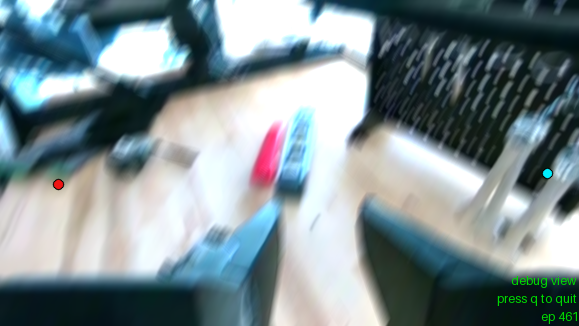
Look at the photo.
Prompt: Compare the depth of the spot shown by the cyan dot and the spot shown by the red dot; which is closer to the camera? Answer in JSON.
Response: {"estimate": "spot shown by the cyan dot"}

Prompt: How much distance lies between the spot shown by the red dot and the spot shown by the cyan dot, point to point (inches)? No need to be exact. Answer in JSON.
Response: {"estimate_in": 26}

